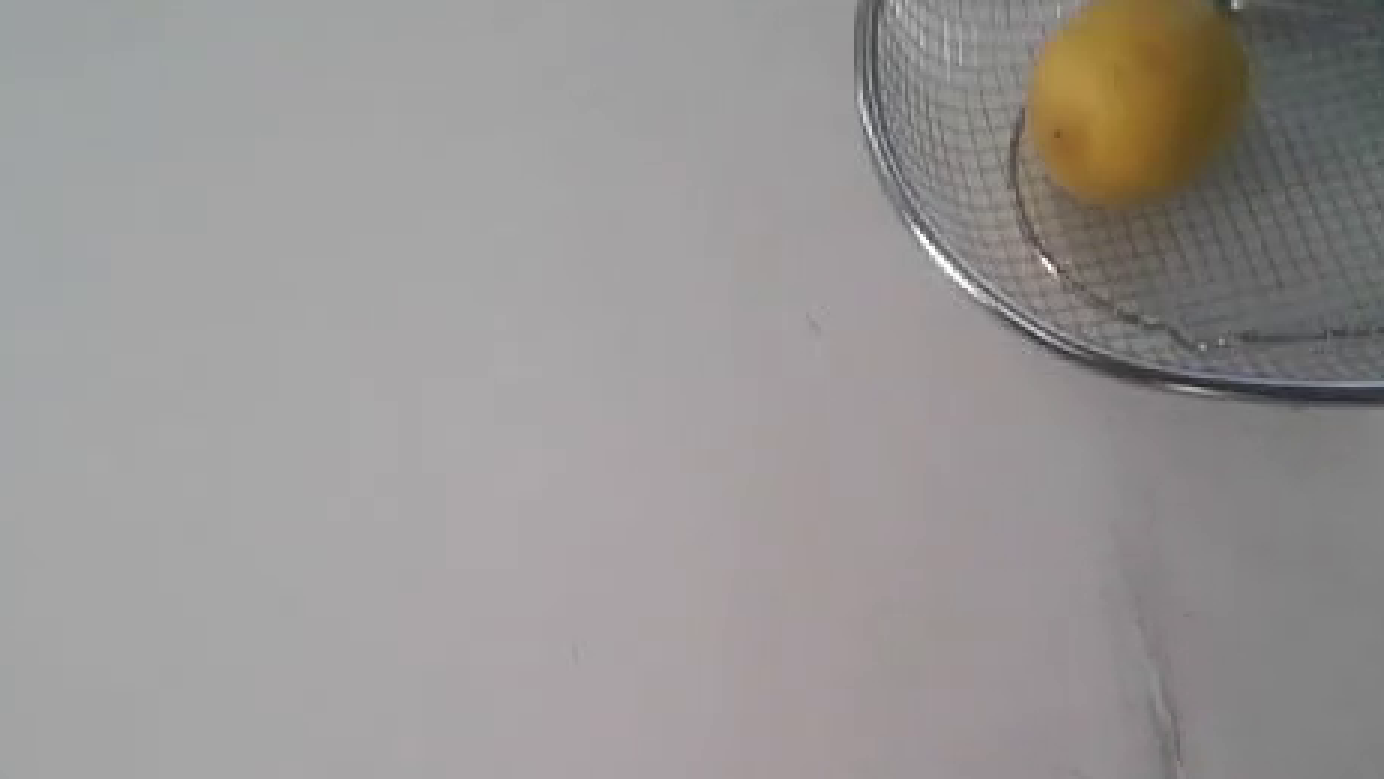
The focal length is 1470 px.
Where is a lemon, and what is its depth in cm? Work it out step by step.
Position in the image: (1136, 100)
Edges: (1093, 4), (1183, 183)
Span in the image = √((1183 − 1093)² + (183 − 4)²) = 200 px
Real span ≈ 5.7 cm
Depth = focal length × real span / span in the image = 1470 × 5.7 / 200 = 41.9 cm
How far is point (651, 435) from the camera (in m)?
0.443
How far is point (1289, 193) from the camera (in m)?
0.455
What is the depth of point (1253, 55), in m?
0.468
